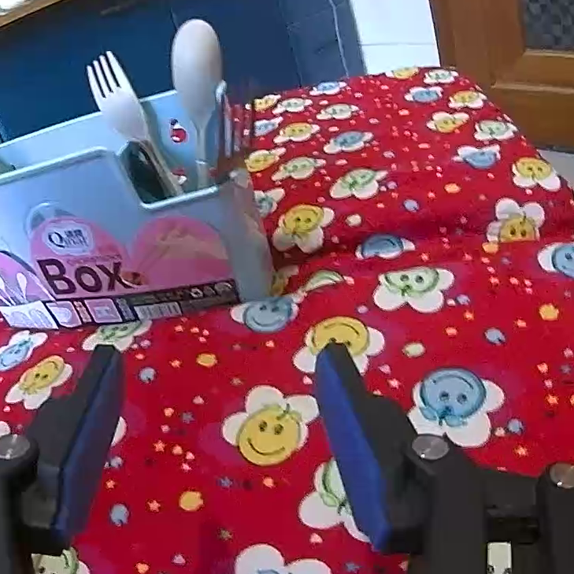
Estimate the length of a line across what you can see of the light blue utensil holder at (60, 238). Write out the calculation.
Physical size ≈ 12.6 cm
Edges: (78, 119), (118, 323)
Size in the image = √((118 - 78)² + (323 - 119)²) = 208 px
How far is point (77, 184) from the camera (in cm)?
23.1
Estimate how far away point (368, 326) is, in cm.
21.4
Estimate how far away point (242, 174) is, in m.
0.25
